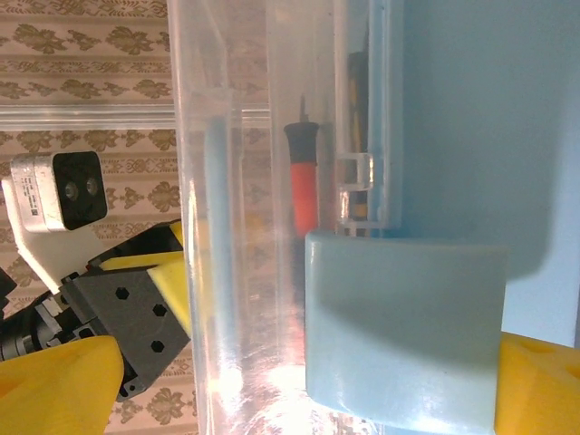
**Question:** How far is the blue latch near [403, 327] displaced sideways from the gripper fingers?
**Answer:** Probably 3 centimeters to the right.

